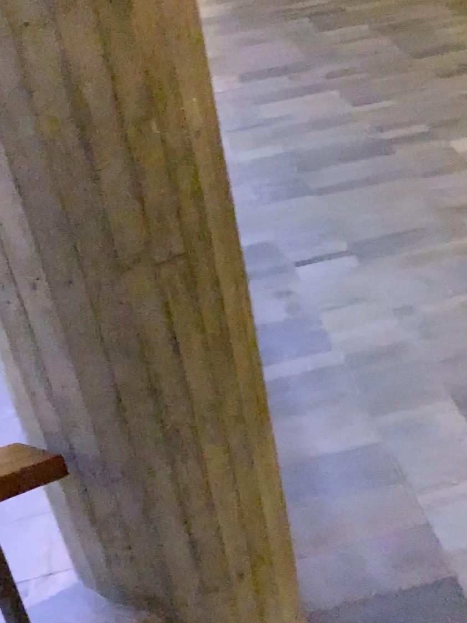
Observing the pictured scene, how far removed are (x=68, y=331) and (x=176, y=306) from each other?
0.63 feet

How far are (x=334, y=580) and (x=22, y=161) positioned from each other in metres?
1.70

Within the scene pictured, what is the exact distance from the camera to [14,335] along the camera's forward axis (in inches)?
64.4

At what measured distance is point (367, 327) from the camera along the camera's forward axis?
3.68 meters

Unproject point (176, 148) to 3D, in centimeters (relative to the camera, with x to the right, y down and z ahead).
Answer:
(-9, -27, 147)

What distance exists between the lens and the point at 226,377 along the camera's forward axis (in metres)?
1.77

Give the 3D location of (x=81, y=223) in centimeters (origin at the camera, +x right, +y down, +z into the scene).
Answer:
(-25, -14, 146)

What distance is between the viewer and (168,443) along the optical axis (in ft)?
5.60

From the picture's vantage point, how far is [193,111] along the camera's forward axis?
1.48 m

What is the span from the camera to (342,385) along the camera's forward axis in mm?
3378

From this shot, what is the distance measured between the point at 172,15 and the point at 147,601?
1.24 meters

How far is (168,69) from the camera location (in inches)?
56.1

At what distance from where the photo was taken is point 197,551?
1.89 metres

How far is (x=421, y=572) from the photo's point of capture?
2562 mm

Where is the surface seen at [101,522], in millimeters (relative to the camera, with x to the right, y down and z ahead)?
(-269, 433, 1843)

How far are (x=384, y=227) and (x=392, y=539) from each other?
6.77 ft
